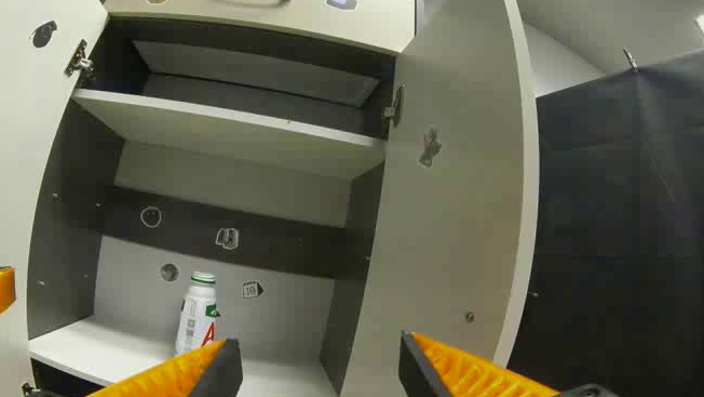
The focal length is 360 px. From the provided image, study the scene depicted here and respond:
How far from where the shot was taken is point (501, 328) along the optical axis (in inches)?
7.19

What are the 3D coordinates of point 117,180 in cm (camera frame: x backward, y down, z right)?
(-57.1, -3.8, -46.6)

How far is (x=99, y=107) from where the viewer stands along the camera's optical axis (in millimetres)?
407

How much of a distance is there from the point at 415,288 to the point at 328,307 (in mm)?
385

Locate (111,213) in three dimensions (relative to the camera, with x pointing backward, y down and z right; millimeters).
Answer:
(-563, 40, -473)

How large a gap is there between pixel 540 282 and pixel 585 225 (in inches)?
9.26

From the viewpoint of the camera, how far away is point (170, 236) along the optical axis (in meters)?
0.588

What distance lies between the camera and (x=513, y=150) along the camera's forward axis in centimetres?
20.8

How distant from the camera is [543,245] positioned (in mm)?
937

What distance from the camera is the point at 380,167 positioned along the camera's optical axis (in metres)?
0.513

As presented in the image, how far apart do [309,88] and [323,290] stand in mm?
449

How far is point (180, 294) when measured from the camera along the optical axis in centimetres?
58.3

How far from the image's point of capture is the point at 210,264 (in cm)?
60.1

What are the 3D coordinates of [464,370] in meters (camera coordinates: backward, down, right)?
(-0.110, 0.073, 0.044)

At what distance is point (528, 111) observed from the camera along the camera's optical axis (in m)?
0.204

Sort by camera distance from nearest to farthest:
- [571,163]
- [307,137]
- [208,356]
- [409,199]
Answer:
[208,356], [409,199], [307,137], [571,163]

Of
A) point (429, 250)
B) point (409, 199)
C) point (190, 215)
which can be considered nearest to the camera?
point (429, 250)

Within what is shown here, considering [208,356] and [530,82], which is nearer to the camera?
[208,356]

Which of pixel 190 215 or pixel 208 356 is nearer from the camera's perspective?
pixel 208 356

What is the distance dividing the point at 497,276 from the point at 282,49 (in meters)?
0.472

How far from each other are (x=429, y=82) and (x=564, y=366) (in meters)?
0.927

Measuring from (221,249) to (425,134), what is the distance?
0.455 m

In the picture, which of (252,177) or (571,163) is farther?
(571,163)
